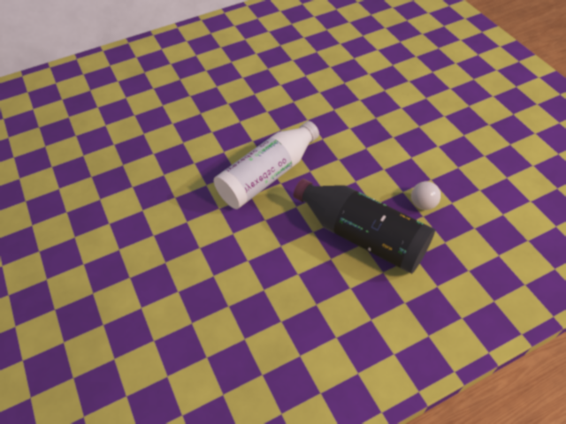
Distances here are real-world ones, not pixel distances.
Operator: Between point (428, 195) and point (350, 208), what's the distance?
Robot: 0.120 m
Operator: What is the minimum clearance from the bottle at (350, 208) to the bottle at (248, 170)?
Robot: 0.040 m
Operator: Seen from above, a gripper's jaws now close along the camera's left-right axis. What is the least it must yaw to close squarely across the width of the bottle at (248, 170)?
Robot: 48 degrees
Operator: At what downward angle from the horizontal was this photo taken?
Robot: 53 degrees
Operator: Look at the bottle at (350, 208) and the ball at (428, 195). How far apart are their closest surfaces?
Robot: 0.042 m
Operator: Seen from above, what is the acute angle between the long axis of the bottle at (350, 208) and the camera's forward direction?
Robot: 53 degrees
